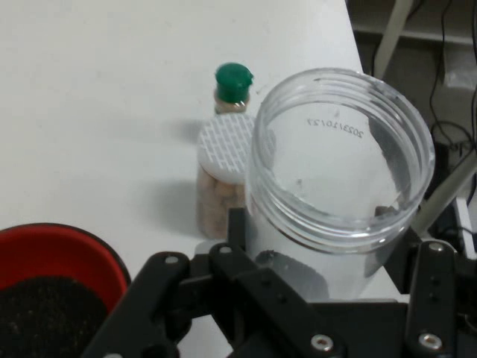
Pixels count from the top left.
### the green cap at <234, 77> how wide
A rough figure will do. Tell me briefly.
Close to 3 cm.

### Need depth of the red bowl at <35, 250> from the camera. A rough figure will do. Tell me briefly.
About 38 cm.

### How do the green cap at <234, 77> and the white-lidded jar at <226, 136> compare, which is closer to the camera? Answer in a sentence.
That's the white-lidded jar.

